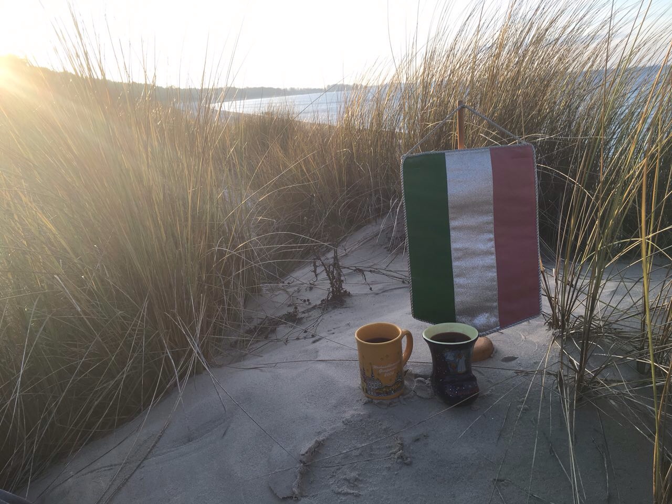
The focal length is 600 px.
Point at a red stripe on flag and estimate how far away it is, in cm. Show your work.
Location: (515, 233)
Edges: (513, 146), (520, 321)
Size in the image = √((520 - 513)² + (321 - 146)²) = 175 px
True size ≈ 24.0 cm
Distance = focal length × true size / size in the image = 600 × 24.0 / 175 = 82.3 cm
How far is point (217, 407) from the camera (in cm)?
82.7
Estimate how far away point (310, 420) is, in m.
0.774
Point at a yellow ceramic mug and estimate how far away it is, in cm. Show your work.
Location: (382, 359)
Edges: (382, 322), (382, 398)
Size in the image = 398 - 322 = 76 px
True size ≈ 9.8 cm
Distance = focal length × true size / size in the image = 600 × 9.8 / 76 = 77.4 cm
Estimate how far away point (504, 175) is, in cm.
81.6
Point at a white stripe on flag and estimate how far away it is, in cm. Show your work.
Location: (472, 237)
Edges: (467, 151), (479, 331)
Size in the image = √((479 - 467)² + (331 - 151)²) = 180 px
True size ≈ 24.7 cm
Distance = focal length × true size / size in the image = 600 × 24.7 / 180 = 82.3 cm
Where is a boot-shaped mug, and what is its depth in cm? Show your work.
Location: (452, 361)
Edges: (448, 323), (458, 405)
Size in the image = √((458 - 448)² + (405 - 323)²) = 83 px
True size ≈ 10.2 cm
Distance = focal length × true size / size in the image = 600 × 10.2 / 83 = 73.7 cm
